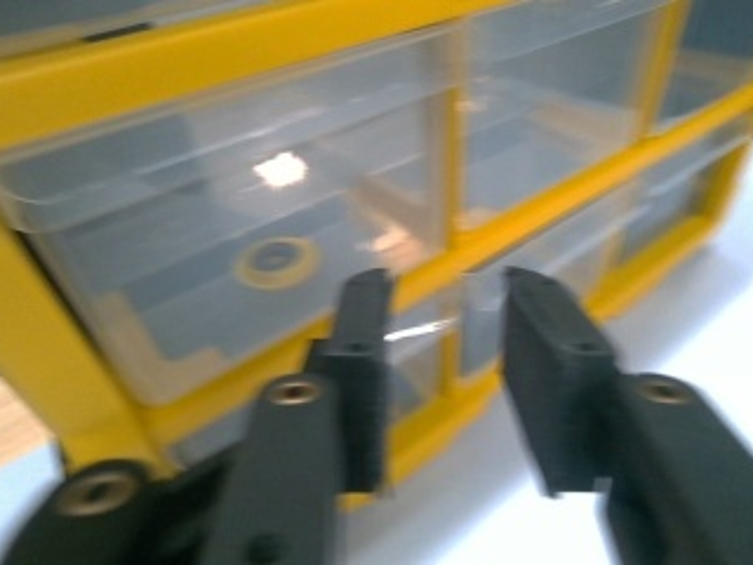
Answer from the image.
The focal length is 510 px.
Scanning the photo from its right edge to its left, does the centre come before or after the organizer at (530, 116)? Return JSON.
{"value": "after"}
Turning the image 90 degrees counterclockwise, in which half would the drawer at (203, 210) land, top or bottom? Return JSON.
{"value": "bottom"}
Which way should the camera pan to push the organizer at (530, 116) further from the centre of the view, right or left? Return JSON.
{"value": "left"}
